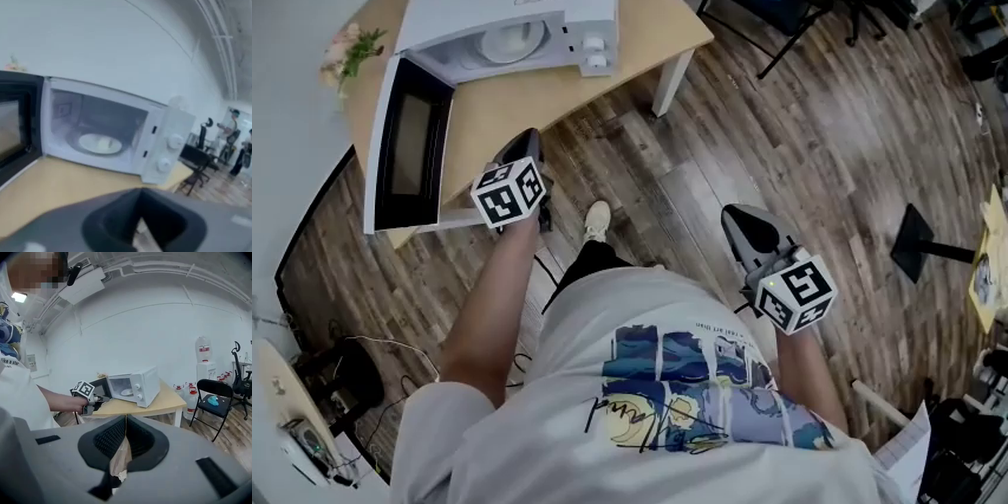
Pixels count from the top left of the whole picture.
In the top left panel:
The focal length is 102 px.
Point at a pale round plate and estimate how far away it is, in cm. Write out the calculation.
Location: (101, 143)
Opposite edges: (78, 140), (121, 148)
Size in pixels = √((121 − 78)² + (148 − 140)²) = 44 px
Actual size ≈ 15.2 cm
Depth = focal length × actual size / size in pixels = 102 × 15.2 / 44 = 35.2 cm
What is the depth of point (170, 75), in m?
1.406
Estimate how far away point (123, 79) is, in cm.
105.0
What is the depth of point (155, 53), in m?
1.114
